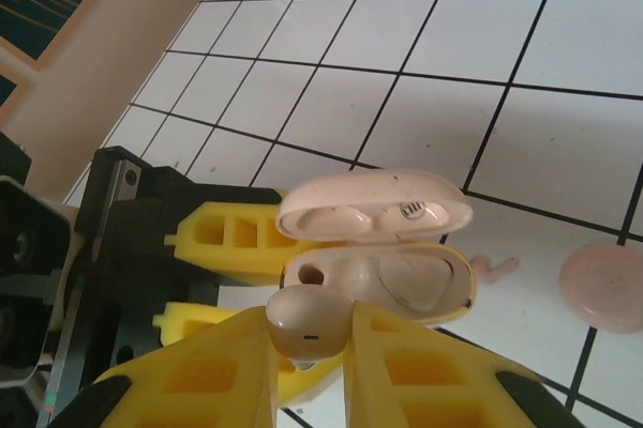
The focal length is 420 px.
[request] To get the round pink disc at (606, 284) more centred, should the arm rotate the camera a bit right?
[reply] Yes.
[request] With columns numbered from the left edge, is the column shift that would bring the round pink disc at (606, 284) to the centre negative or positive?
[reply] Negative.
